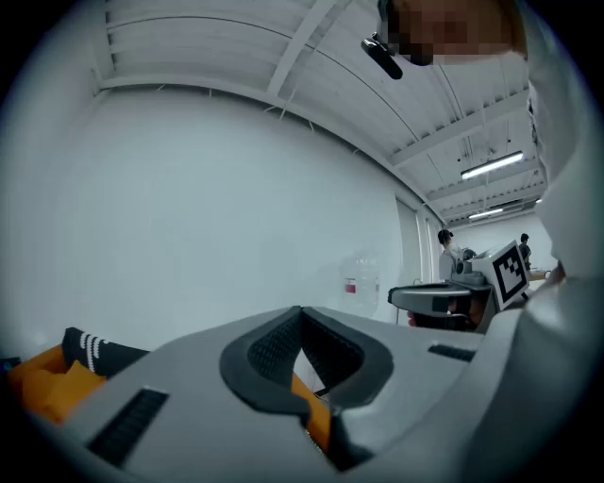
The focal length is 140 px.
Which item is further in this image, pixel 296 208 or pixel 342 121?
pixel 342 121

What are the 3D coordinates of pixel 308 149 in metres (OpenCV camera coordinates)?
(0.058, -1.001, 1.406)

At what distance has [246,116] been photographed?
3.594 ft

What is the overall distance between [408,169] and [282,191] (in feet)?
9.41

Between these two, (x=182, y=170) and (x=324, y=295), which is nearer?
(x=182, y=170)

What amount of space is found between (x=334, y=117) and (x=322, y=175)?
36.80 inches

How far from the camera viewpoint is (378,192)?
2013 millimetres

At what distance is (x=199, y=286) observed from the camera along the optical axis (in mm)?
747

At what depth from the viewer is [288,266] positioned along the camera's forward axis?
42.26 inches

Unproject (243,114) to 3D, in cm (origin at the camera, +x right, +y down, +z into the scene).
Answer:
(-58.9, -125.0, 107.7)

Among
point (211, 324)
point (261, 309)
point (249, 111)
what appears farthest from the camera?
point (249, 111)

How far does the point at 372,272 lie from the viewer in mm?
1035

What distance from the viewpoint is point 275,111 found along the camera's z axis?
4.165 ft

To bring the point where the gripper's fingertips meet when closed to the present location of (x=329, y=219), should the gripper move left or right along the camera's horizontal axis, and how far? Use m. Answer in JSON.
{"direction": "right", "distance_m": 0.256}

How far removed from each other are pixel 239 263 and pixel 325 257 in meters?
0.72

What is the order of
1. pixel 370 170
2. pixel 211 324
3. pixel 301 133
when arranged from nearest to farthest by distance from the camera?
pixel 211 324 → pixel 301 133 → pixel 370 170

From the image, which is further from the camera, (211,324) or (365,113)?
(365,113)

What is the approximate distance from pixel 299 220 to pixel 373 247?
1049 mm

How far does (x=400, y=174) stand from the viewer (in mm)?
2266

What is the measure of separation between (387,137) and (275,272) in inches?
98.42

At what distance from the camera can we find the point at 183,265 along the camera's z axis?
71.9 cm

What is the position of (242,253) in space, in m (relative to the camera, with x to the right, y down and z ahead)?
(-0.409, 0.083, 0.919)

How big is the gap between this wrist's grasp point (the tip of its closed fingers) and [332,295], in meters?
1.24

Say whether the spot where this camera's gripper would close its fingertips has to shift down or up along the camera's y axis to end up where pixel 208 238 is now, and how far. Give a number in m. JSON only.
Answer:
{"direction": "up", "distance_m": 0.071}

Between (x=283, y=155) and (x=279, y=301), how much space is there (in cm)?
128.1

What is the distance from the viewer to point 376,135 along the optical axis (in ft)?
5.71

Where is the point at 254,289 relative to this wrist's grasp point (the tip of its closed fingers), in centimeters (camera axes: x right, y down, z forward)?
(-33.6, 27.4, 80.6)
